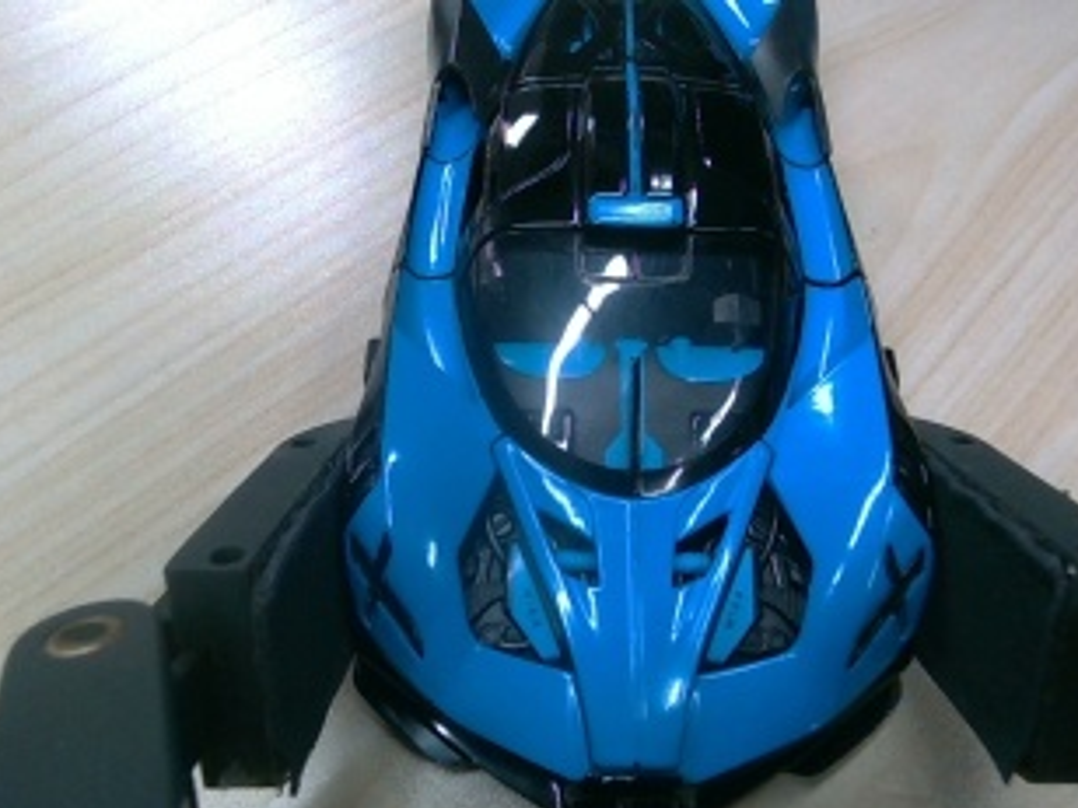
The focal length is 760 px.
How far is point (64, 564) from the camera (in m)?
0.11
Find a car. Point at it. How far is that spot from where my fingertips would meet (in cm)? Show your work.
Where the fingertips would meet: at (614, 470), depth ~ 11.4 cm
Car: at (638, 550), depth ~ 7.6 cm
Forward = object depth - fingertip depth = 7.6 - 11.4 = -3.8 cm
Right of the fingertips ~ -0.1 cm
Down from the fingertips ~ 0.6 cm
Total distance = sqrt(forward**2 + right**2 + down**2) = sqrt((-3.8)**2 + (-0.1)**2 + 0.6**2) = 3.8 cm
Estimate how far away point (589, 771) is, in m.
0.07
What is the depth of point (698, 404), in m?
0.08
